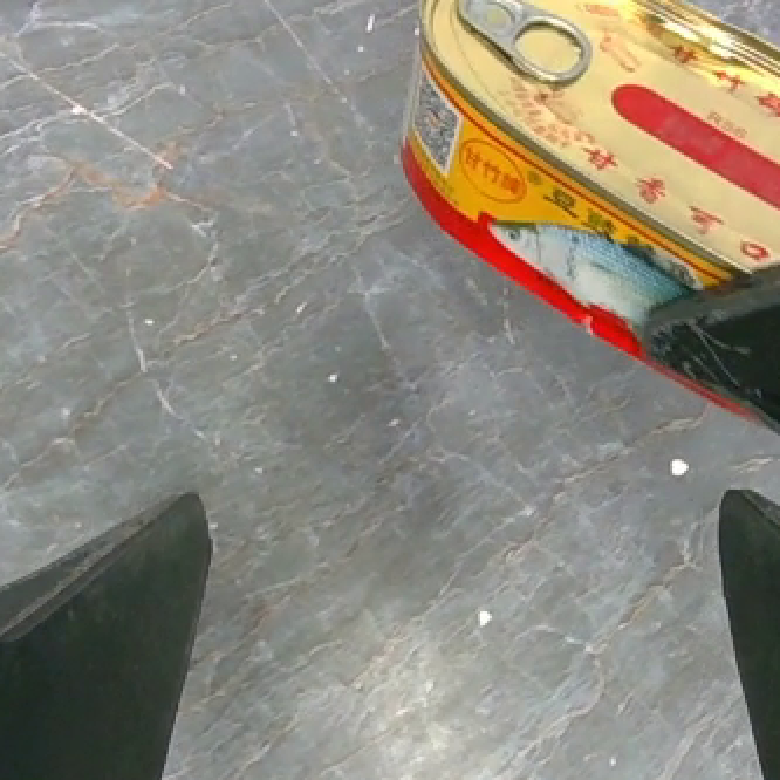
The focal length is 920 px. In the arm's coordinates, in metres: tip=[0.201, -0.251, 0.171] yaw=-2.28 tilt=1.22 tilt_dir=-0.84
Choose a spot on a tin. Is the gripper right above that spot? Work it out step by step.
Tin: pixel (591, 115)
Where the gripper would land: (295, 606)
Offset right in the picture ≈ 0.033 m
Offset up in the picture ≈ 0.092 m
Picture right, in the arm's axes = (cos(yaw), sin(yaw)) = (cos(-2.28), sin(-2.28)) = (-0.651, -0.759)
Picture up, in the arm's axes = (-sin(yaw), cos(yaw)) = (0.759, -0.651)
Move = offset right · picture right + offset up · picture up = 0.033 · (-0.651, -0.759) + 0.092 · (0.759, -0.651) = (0.048, -0.085) m
New position = tip + move = (0.201, -0.251) + (0.048, -0.085) = (0.249, -0.336) m
Distance to move = √(0.048² + (-0.085)²) = 0.098 m
Lined up (within 0.02 m)? 0.098 ≥ 0.02, so no
